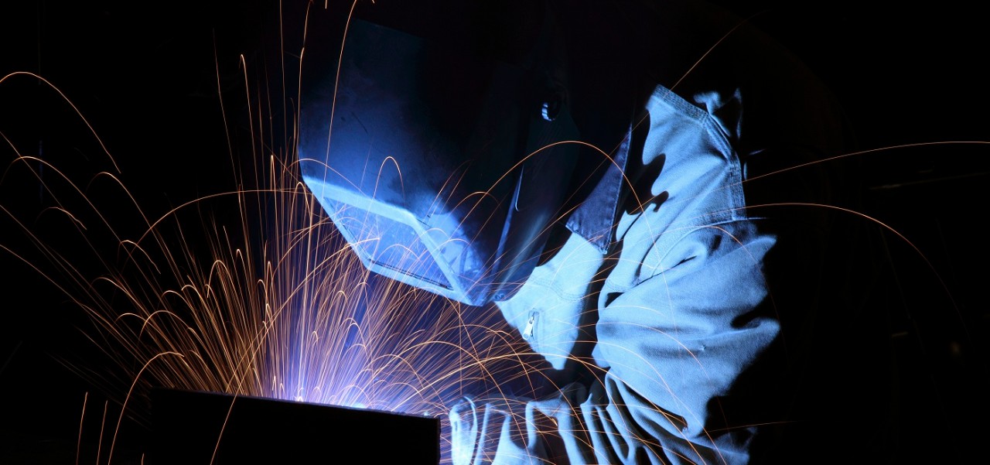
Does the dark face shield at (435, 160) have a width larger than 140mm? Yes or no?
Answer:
Yes.
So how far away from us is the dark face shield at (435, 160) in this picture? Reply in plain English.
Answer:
Estimated at 621mm.
